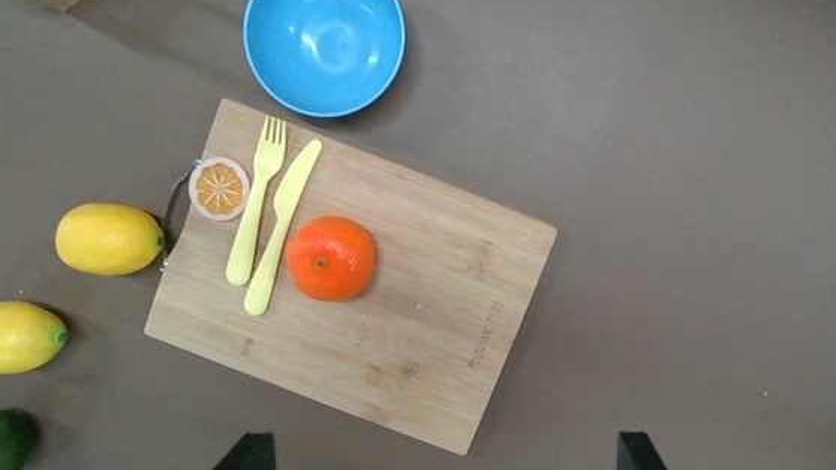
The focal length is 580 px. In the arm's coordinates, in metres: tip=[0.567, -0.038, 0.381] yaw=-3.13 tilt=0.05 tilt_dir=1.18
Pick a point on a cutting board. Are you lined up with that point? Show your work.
Cutting board: pixel (408, 356)
Going straight down, the gripper lands at: (482, 235)
Offset right in the image: about -0.073 m
Offset up in the image: about -0.115 m
Image right, in the arm's axes = (cos(yaw), sin(yaw)) = (cos(-3.13), sin(-3.13)) = (-1.000, -0.012)
Image up, in the arm's axes = (-sin(yaw), cos(yaw)) = (0.012, -1.000)
Move = offset right * image right + offset up * image up = -0.073 * (-1.000, -0.012) + (-0.115) * (0.012, -1.000) = (0.072, 0.116) m
Goal = tip + move = (0.567, -0.038) + (0.072, 0.116) = (0.639, 0.078) m
Length of the move = sqrt(0.072^2 + 0.116^2) = 0.137 m
Lined up (within 0.02 m)? 0.137 >= 0.02, so no
